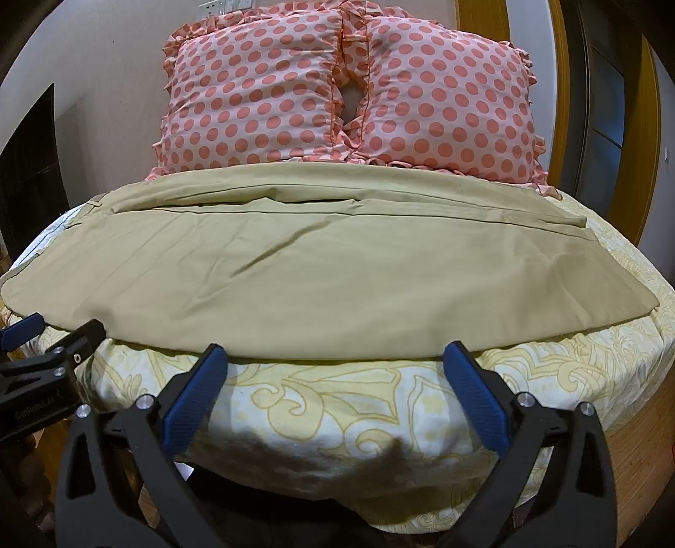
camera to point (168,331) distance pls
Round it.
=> around 12 centimeters
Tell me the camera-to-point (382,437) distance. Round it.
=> around 8 centimeters
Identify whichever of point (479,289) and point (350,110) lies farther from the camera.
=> point (350,110)
